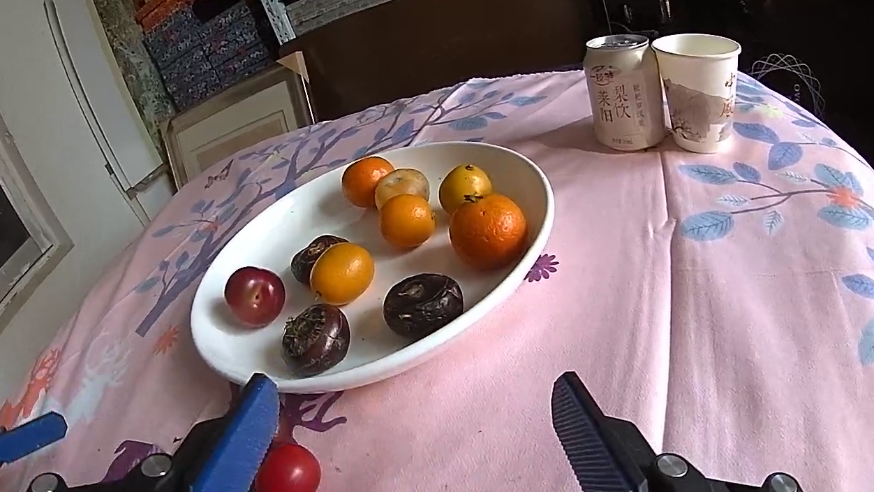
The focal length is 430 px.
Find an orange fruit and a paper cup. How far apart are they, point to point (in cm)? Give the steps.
Orange fruit: pixel (489, 226), depth ≈ 23.3 cm
Paper cup: pixel (694, 65), depth ≈ 23.5 cm
Offset in the image plane ≈ 19.9 cm
Depth offset = 23.5 - 23.3 = 0.2 cm
Distance = √(offset in the image plane² + depth offset²) = √(19.9² + 0.2²) = 19.9 cm
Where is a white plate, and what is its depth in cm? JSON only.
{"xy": [268, 242], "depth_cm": 35.6}
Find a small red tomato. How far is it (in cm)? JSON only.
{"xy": [253, 292], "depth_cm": 26.1}
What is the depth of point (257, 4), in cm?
115.9
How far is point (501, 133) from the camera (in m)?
0.412
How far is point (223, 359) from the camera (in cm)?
23.0
